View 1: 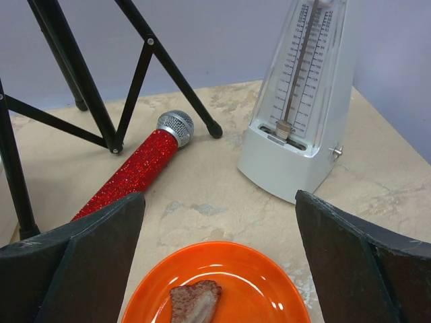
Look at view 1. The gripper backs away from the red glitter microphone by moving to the right.
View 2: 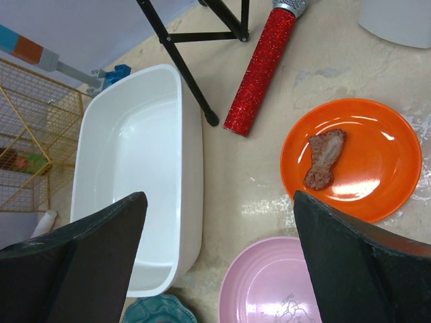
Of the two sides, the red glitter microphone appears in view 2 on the right.
